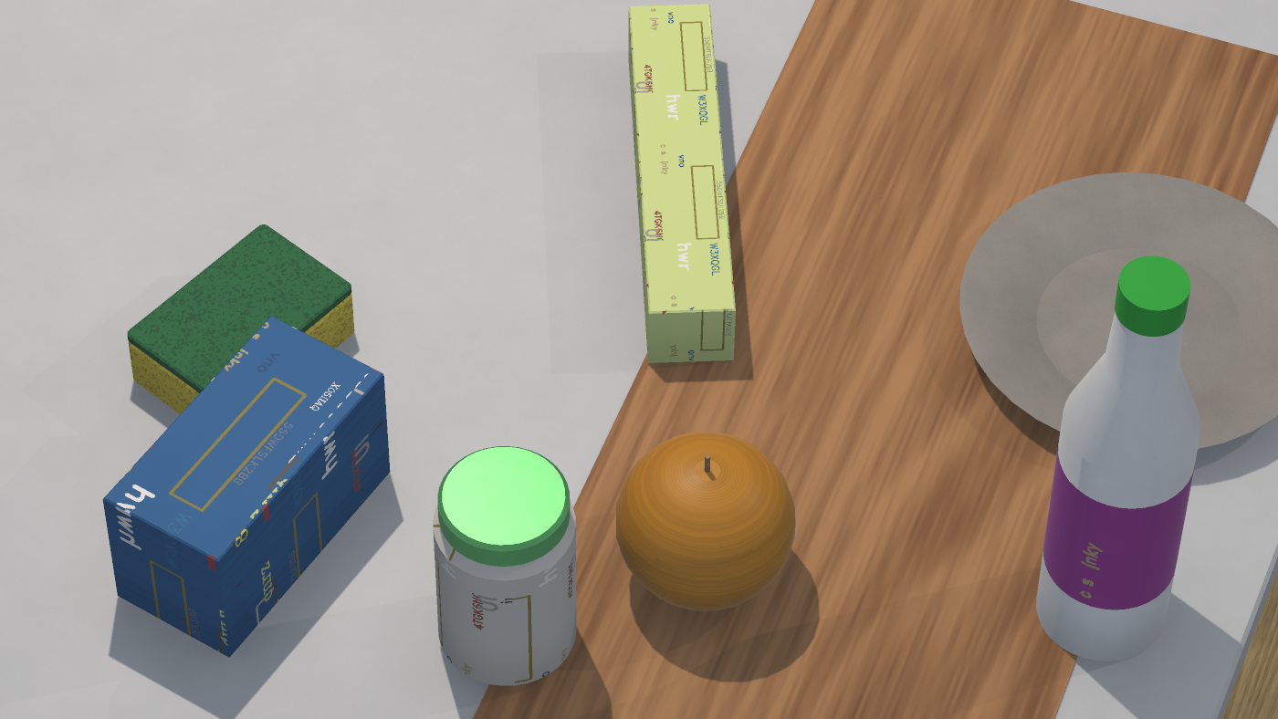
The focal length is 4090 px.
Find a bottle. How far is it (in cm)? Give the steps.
Pixel: (1123, 476)
Opposite edges: (1058, 446), (1193, 470)
Span in the image = √((1193 − 1058)² + (470 − 446)²) = 137 px
Physical span ≈ 5.9 cm
Depth = focal length × physical span / span in the image = 4090 × 5.9 / 137 = 176.1 cm
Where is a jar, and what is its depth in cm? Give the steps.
Pixel: (505, 566)
Opposite edges: (436, 566), (575, 565)
Span in the image = √((575 − 436)² + (566 − 565)²) = 139 px
Physical span ≈ 6.2 cm
Depth = focal length × physical span / span in the image = 4090 × 6.2 / 139 = 182.4 cm
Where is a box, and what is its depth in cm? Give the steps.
Pixel: (248, 485)
Opposite edges: (140, 608), (355, 360)
Span in the image = √((355 − 140)² + (608 − 360)²) = 328 px
Physical span ≈ 15.0 cm
Depth = focal length × physical span / span in the image = 4090 × 15.0 / 328 = 187.0 cm
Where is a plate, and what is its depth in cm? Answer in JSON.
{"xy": [1070, 282], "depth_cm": 200.0}
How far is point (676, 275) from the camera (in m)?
1.955
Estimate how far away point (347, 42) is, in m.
2.105
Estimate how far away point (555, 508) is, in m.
1.782
